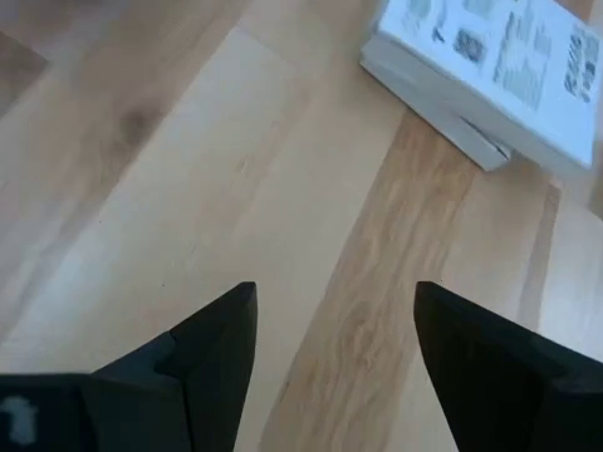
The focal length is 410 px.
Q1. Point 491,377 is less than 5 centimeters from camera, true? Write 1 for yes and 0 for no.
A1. 0

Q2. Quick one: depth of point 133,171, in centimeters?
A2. 14.9 centimeters.

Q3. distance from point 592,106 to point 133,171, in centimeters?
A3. 20.8 centimeters.

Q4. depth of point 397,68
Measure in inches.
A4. 6.9 inches.

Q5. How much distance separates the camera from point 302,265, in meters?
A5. 0.160 meters.

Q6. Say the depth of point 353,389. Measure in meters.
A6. 0.154 meters.

